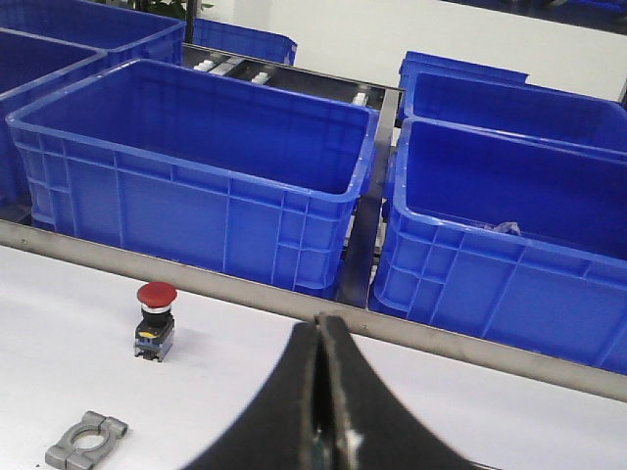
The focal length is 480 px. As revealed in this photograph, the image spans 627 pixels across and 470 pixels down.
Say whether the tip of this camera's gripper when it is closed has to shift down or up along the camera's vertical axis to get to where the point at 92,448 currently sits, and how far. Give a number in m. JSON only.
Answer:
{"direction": "down", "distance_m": 0.148}

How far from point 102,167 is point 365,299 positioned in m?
0.354

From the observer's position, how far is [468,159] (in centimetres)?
78.2

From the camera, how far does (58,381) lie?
460 mm

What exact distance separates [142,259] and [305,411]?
0.587m

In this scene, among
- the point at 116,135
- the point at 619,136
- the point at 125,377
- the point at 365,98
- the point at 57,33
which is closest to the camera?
the point at 125,377

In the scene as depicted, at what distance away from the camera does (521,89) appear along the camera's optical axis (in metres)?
0.997

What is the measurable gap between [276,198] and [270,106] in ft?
1.024

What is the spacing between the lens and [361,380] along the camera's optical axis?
0.084 m

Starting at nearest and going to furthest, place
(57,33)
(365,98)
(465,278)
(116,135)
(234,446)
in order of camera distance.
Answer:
(234,446) → (465,278) → (116,135) → (57,33) → (365,98)

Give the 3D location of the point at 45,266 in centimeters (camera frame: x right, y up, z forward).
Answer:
(-33.8, -5.5, 62.2)

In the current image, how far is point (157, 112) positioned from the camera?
0.846 meters

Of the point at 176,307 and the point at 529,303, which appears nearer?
the point at 529,303

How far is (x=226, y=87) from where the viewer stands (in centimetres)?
80.3

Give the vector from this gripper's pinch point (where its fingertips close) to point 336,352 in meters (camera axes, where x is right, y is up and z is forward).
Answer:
(0.002, 0.007, -0.023)

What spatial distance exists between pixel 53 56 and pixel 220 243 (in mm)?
515

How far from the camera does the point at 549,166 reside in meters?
0.759

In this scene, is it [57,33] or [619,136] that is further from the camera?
[57,33]

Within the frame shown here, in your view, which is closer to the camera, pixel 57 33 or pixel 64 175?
pixel 64 175

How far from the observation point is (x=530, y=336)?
56.8 centimetres

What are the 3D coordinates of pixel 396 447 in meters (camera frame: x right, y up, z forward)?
(0.011, -0.030, 0.065)

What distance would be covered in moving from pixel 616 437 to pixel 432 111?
2.316 feet

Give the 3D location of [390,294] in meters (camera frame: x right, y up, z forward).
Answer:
(0.096, -0.085, 0.583)

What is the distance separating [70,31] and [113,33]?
0.109 meters

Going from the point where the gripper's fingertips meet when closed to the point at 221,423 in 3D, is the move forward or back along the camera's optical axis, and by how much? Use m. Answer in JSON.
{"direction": "forward", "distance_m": 0.331}

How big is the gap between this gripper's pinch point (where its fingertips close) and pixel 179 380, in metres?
0.411

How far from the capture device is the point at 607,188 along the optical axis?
75.5 centimetres
